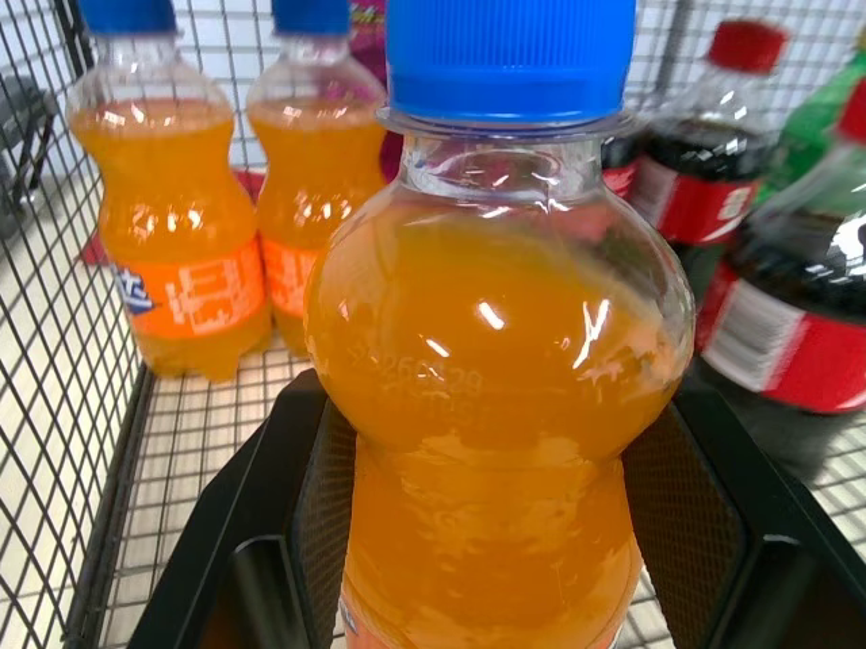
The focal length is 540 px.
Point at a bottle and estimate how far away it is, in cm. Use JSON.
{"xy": [494, 448], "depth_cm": 6.8}
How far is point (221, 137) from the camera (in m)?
0.22
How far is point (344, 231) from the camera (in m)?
0.08
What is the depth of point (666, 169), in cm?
25.5
